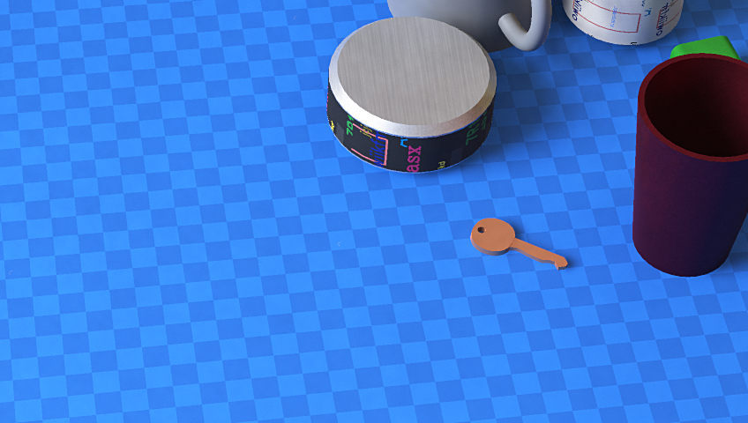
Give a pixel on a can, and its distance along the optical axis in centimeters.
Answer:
(411,94), 114.8 centimeters

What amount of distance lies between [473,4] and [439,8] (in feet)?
0.06

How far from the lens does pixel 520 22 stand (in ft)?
3.98

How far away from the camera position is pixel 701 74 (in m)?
1.10

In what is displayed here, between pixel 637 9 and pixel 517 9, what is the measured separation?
62 millimetres

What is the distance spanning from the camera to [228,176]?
1152 millimetres

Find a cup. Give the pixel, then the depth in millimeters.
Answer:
[680,182], 1066 millimeters

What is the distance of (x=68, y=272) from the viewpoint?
3.628 ft

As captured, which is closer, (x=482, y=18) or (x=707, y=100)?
(x=707, y=100)

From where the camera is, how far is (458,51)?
1169 millimetres

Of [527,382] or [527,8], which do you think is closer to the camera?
[527,382]

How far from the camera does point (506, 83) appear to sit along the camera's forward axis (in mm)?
1206

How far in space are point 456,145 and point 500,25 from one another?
8.8 centimetres

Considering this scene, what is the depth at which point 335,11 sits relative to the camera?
1234mm

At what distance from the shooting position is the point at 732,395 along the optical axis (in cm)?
107.8

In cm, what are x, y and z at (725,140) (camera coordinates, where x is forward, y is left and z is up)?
(111.8, -17.1, 3.4)

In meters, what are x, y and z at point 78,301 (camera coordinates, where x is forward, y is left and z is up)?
(1.095, 0.141, -0.043)

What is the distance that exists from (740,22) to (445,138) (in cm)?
20.5
